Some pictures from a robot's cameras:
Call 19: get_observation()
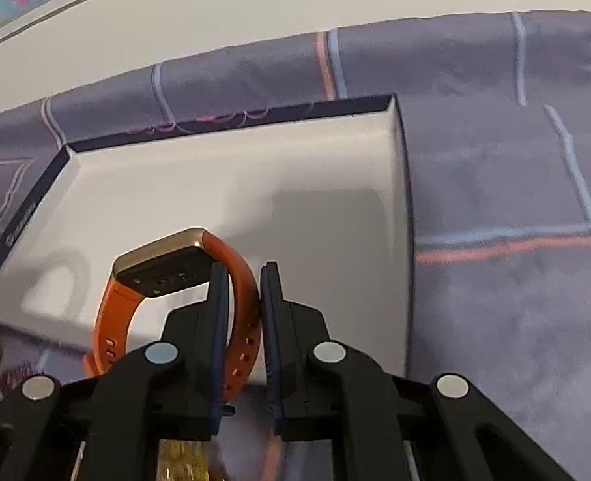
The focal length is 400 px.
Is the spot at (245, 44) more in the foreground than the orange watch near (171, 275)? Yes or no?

no

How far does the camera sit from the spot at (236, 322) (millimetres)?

121 millimeters

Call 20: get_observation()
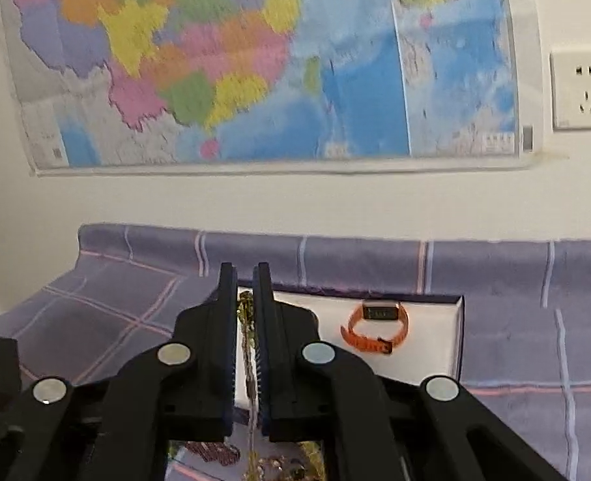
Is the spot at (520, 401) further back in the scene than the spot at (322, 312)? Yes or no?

no

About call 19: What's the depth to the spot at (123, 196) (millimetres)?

301 millimeters

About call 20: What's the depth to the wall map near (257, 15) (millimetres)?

430 millimeters

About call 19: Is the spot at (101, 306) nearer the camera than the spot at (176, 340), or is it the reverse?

the spot at (176, 340)

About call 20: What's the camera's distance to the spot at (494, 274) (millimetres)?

461 millimeters

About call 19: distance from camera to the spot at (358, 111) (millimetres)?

262 millimeters

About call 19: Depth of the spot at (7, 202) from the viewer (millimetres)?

346 millimeters

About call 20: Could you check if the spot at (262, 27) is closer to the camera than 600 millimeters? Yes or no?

yes

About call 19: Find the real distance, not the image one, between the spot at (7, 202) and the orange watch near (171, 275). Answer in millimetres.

334 millimeters

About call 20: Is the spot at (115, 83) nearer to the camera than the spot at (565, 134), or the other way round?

the spot at (565, 134)

